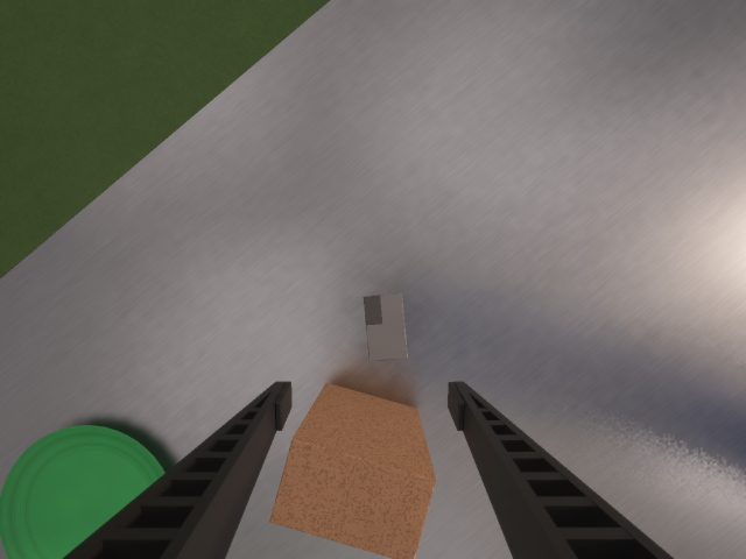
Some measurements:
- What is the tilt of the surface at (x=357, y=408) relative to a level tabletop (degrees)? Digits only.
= 90
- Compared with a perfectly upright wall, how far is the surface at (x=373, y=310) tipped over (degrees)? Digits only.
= 90
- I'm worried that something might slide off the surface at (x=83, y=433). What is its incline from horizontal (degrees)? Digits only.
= 23
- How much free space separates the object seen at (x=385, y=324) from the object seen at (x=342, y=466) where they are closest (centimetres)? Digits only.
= 3
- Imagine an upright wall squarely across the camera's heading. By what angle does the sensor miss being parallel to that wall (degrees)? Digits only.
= 88
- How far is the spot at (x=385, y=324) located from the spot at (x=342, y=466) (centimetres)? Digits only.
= 14
